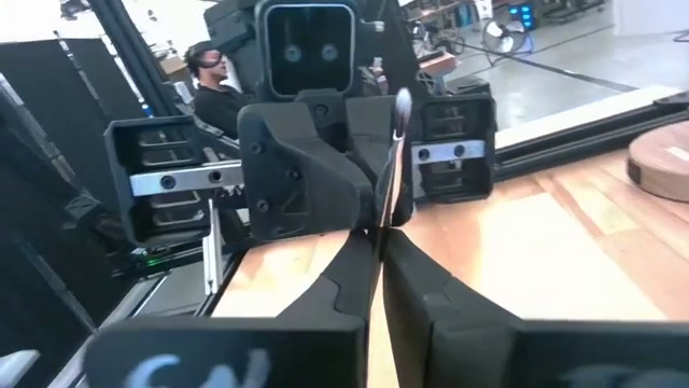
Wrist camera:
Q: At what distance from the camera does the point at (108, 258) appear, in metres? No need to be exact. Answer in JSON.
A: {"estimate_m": 0.66}
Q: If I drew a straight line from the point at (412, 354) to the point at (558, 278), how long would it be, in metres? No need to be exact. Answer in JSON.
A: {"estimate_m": 0.33}
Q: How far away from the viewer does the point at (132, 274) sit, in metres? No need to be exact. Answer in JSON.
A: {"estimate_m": 0.67}
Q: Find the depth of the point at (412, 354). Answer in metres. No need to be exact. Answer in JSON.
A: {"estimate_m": 0.07}
